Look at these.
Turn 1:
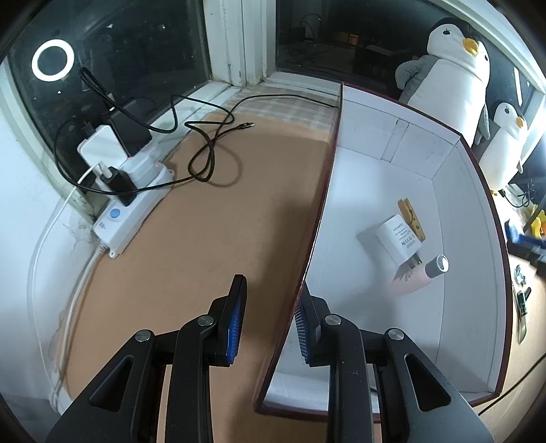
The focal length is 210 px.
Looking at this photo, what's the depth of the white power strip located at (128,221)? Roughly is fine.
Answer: About 8 in.
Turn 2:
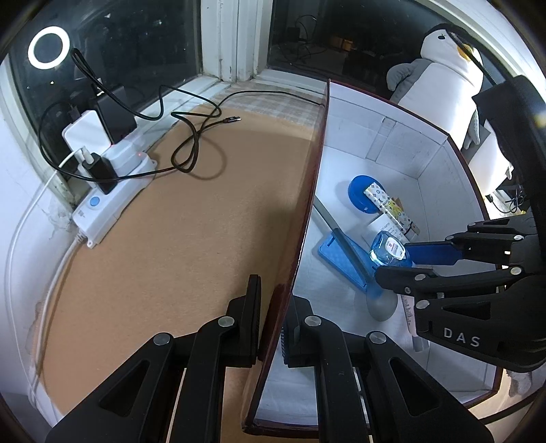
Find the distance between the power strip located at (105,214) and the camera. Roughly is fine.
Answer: About 7 in.
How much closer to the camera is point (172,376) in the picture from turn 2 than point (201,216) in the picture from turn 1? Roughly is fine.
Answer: 7 in.
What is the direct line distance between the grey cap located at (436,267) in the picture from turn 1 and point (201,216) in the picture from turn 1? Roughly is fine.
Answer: About 9 in.
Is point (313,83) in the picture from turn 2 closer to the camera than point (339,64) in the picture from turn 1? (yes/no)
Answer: Yes.
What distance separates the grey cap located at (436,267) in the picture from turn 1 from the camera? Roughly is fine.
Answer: About 5 in.
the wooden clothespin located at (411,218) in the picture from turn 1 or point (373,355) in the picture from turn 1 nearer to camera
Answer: Point (373,355) in the picture from turn 1.
